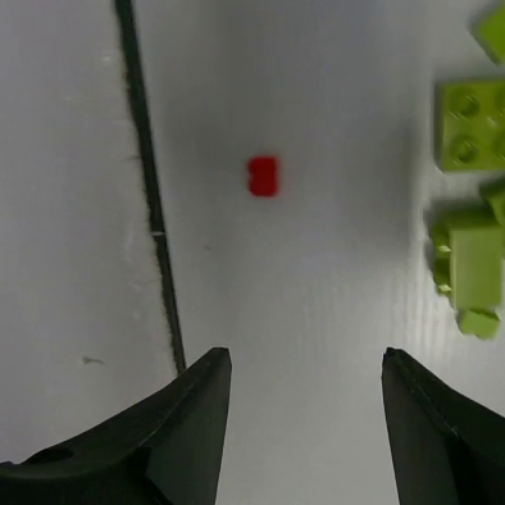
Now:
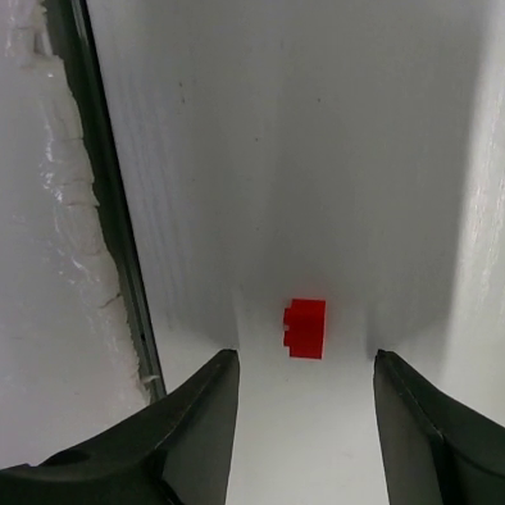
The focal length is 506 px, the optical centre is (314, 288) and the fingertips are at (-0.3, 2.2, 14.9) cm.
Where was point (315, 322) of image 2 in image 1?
[269, 169]
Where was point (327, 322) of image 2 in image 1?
[278, 171]
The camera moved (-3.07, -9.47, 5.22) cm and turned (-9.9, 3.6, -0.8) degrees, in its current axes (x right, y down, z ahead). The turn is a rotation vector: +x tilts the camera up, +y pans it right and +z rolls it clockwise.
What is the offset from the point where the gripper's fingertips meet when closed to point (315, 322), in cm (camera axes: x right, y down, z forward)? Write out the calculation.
Same point in image 1: (269, 169)
Lens distortion: small
Without the rotation = (269, 169) rotated by (9.9, -3.6, 0.8) degrees = (235, 70)
Parallax in y = 70 - 322 = -252 px
Pixels from centre = 70 - 288 = -218 px
Depth = (focal length * move down - pixels from centre * move ahead) / parallax = (506 * (-9.47) - (-218) * 5.22) / (-252) = (-4791.82 - (-1137.96)) / (-252) = -3653.86 / (-252) = 14.5 cm
Right of the camera = (x - centre x) * depth / focal length = (315 - 314) * 14.5 / 506 = 0.0 cm
Down from the camera = (y - centre y) * depth / focal length = (322 - 288) * 14.5 / 506 = 1.0 cm
Offset = (right, down, depth) - fingertips = (0.0, 1.0, 14.5) - (-0.3, 2.2, 14.9) = (0.3, -1.2, -0.4) cm
If I closed now, would that point be between the fingertips? maybe
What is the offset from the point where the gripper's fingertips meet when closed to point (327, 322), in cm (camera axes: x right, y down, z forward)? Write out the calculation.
Same point in image 1: (278, 171)
Lens distortion: small
Without the rotation = (278, 171) rotated by (9.9, -3.6, 0.8) degrees = (245, 72)
Parallax in y = 72 - 322 = -250 px
Pixels from centre = 72 - 288 = -216 px
Depth = (focal length * move down - pixels from centre * move ahead) / parallax = (506 * (-9.47) - (-216) * 5.22) / (-250) = (-4791.82 - (-1127.52)) / (-250) = -3664.3 / (-250) = 14.7 cm
Right of the camera = (x - centre x) * depth / focal length = (327 - 314) * 14.7 / 506 = 0.4 cm
Down from the camera = (y - centre y) * depth / focal length = (322 - 288) * 14.7 / 506 = 1.0 cm
Offset = (right, down, depth) - fingertips = (0.4, 1.0, 14.7) - (-0.3, 2.2, 14.9) = (0.7, -1.2, -0.2) cm
If I closed now, would that point be between the fingertips? maybe
